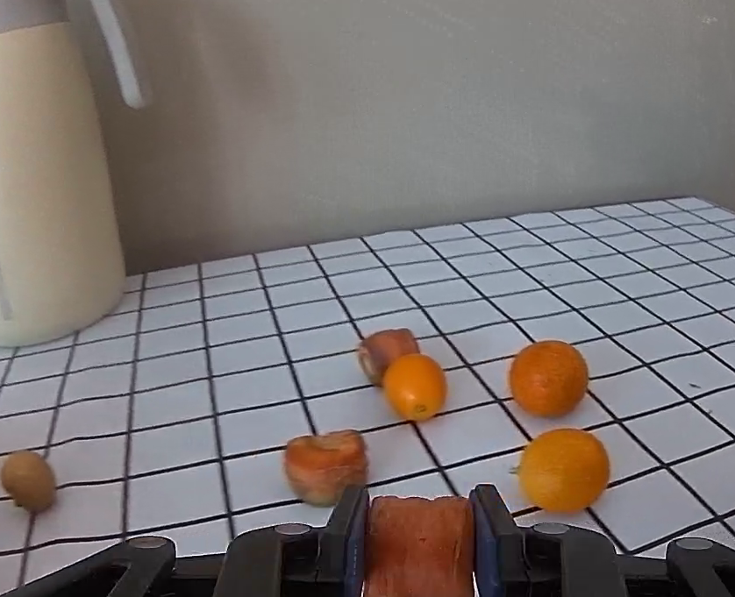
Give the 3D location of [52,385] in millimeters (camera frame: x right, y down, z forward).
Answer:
(-201, 52, 379)

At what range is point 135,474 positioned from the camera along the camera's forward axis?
0.294 metres

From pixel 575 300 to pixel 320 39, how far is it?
0.313 meters

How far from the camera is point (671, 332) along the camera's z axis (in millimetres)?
386

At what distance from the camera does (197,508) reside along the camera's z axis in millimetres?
272

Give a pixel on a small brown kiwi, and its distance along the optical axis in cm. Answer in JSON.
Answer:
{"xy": [28, 479], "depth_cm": 26.0}

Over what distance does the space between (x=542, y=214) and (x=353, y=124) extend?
202mm

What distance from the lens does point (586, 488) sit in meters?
0.243

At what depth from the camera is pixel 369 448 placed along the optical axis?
0.304m

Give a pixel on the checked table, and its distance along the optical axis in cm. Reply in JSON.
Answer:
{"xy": [683, 300], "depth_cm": 43.1}

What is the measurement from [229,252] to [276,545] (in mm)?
518

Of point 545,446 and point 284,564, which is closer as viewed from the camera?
point 284,564

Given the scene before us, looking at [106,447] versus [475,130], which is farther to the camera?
[475,130]

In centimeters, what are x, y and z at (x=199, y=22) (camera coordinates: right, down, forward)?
(-14.5, -23.6, 51.3)

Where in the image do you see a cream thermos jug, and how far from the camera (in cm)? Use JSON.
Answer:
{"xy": [24, 157], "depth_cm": 38.8}

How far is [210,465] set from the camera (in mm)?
300

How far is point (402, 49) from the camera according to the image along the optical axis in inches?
22.21

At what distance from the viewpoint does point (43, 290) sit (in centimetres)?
41.6

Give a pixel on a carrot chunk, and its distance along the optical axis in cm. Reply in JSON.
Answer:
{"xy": [420, 566], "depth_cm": 11.4}

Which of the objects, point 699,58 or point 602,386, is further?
point 699,58

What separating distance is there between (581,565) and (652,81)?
67.6cm
